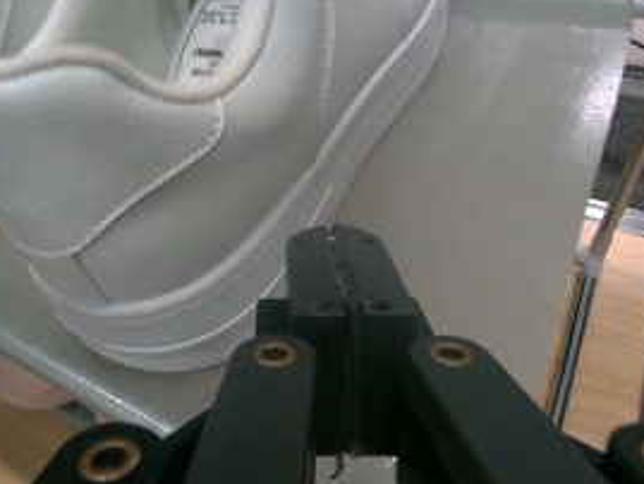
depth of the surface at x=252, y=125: 12.6 cm
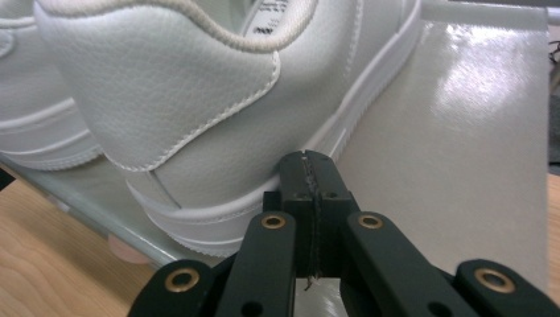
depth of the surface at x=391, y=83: 18.4 cm
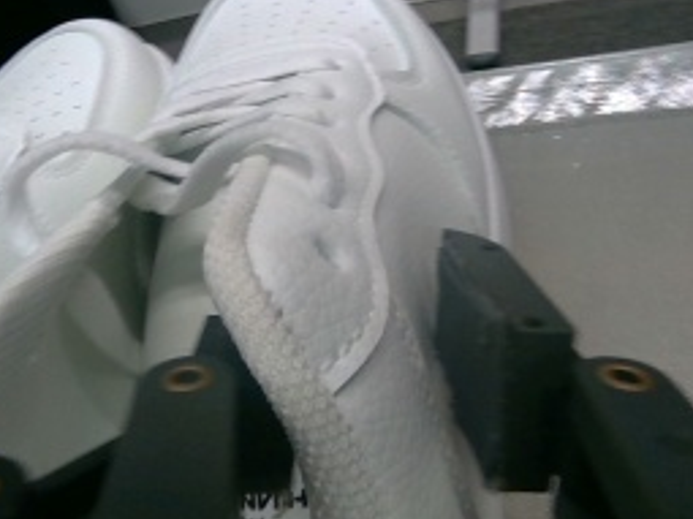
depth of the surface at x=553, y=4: 142.7 cm
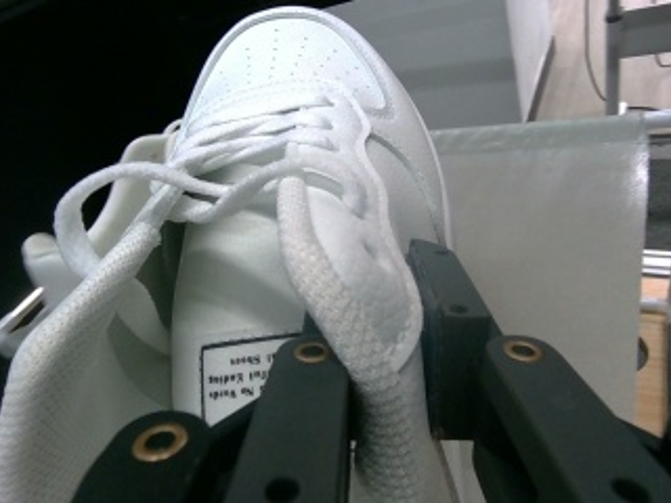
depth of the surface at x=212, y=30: 132.1 cm
